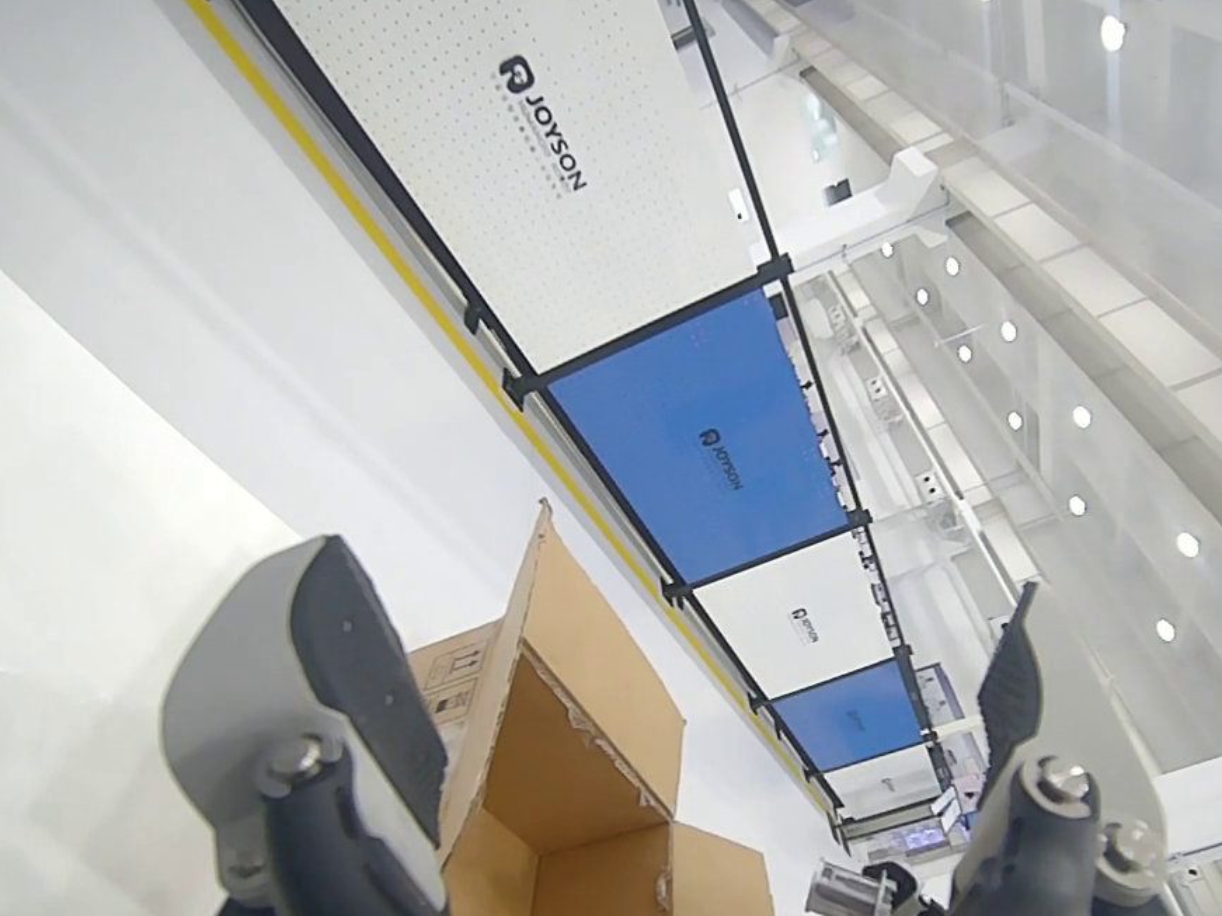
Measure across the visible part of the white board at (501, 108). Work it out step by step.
Actual span ≈ 91.3 cm
Opposite edges: (399, 175), (657, 6)
Span in pixels = √((657 − 399)² + (175 − 6)²) = 308 px
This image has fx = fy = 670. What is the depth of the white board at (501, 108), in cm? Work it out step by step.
Distance from the camera = focal length × actual span ÷ span in pixels = 670 × 91.3 ÷ 308 = 198.6 cm
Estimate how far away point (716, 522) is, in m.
3.35
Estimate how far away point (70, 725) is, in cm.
35.1
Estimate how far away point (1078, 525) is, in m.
6.76
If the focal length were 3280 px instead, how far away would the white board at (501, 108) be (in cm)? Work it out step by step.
Distance from the camera = focal length × actual span ÷ span in pixels = 3280 × 91.3 ÷ 308 = 972.3 cm
